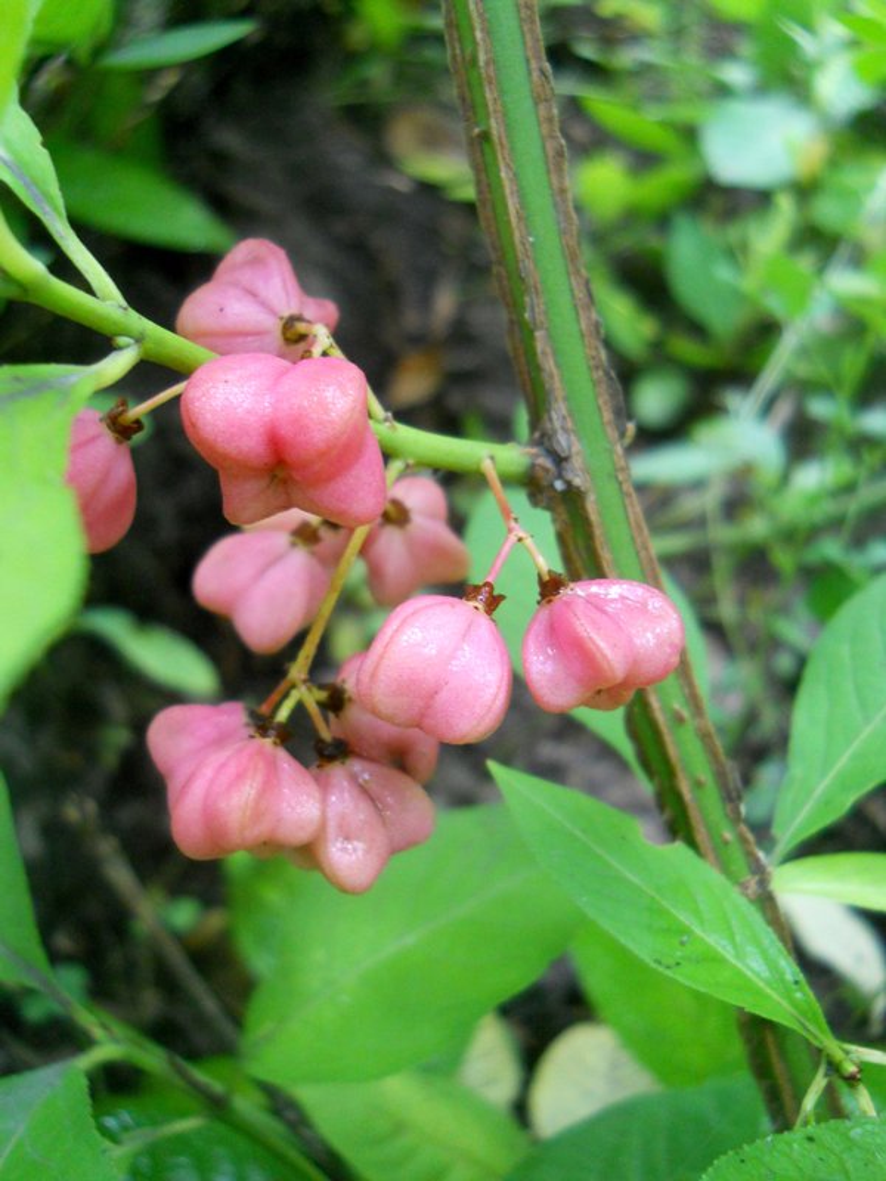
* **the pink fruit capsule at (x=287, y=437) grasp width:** 13 mm
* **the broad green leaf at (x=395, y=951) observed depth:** 147 mm
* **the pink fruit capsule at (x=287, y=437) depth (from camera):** 101 mm
